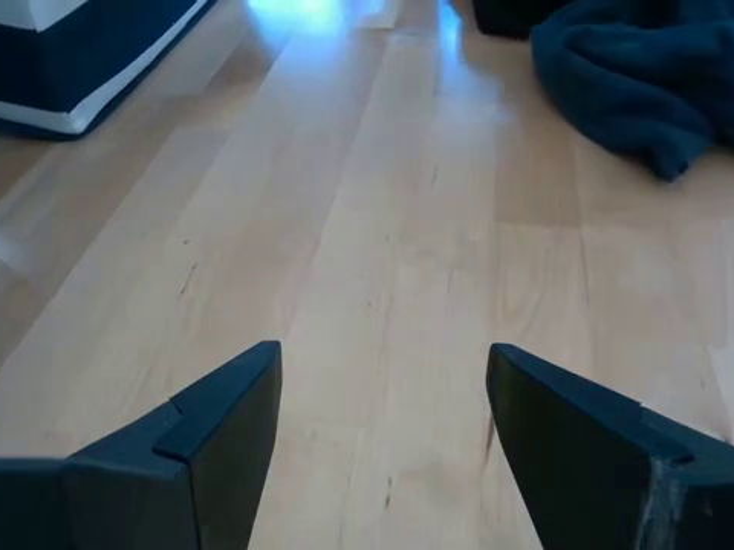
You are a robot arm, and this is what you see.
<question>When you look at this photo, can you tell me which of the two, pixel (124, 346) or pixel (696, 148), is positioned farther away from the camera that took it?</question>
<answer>pixel (696, 148)</answer>
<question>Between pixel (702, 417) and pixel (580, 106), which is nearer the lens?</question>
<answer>pixel (702, 417)</answer>
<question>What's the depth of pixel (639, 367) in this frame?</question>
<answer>230 millimeters</answer>
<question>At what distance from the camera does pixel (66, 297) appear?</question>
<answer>262 millimeters</answer>
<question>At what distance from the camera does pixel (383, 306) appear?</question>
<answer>255 millimeters</answer>
